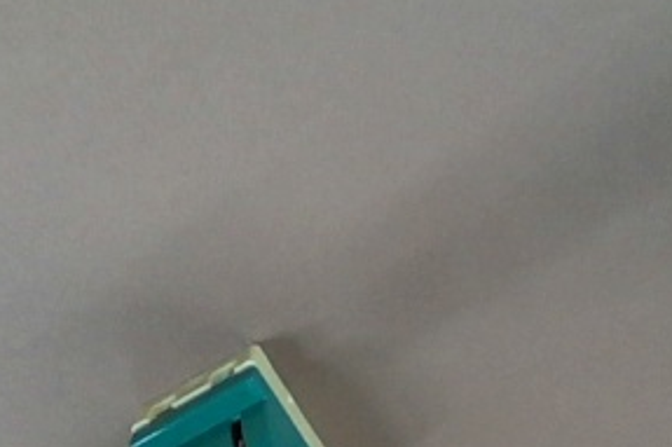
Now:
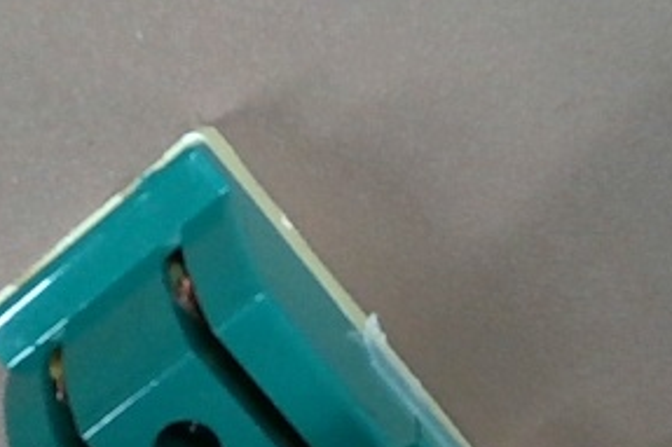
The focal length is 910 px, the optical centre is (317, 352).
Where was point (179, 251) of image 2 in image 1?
[239, 423]
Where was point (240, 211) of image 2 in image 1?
[271, 411]
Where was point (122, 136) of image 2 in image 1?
[212, 343]
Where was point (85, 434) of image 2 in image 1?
out of view
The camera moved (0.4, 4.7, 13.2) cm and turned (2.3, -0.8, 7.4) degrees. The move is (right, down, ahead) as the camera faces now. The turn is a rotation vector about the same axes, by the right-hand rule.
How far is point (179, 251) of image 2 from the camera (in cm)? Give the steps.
Same point in image 1: (239, 423)
Lens distortion: small
With the camera's turn undone = (239, 423) rotated by (-2.3, 0.8, -7.4) degrees = (264, 468)
Parallax in y = 468 - 251 = 217 px
Pixels from centre = 468 - 352 = 116 px
Depth = (focal length * move down - pixels from centre * move ahead) / parallax = (910 * 4.7 - 116 * 13.2) / 217 = (4277 - 1531.2) / 217 = 2745.8 / 217 = 12.7 cm
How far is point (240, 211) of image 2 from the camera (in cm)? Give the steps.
Same point in image 1: (271, 411)
Lens distortion: small
With the camera's turn undone = (271, 411) rotated by (-2.3, 0.8, -7.4) degrees = (294, 452)
Parallax in y = 452 - 211 = 241 px
Pixels from centre = 452 - 352 = 100 px
Depth = (focal length * move down - pixels from centre * move ahead) / parallax = (910 * 4.7 - 100 * 13.2) / 241 = (4277 - 1320) / 241 = 2957 / 241 = 12.3 cm
